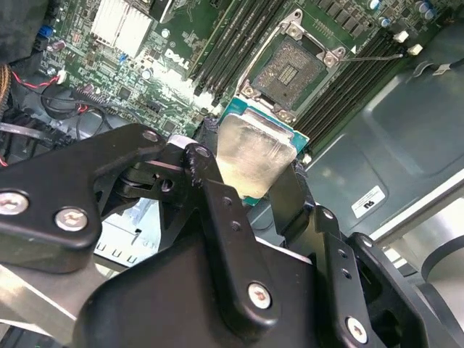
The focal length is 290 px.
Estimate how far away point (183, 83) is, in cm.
30.0
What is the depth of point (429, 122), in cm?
23.3
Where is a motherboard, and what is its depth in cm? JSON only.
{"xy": [171, 59], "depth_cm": 28.6}
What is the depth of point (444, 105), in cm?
22.8
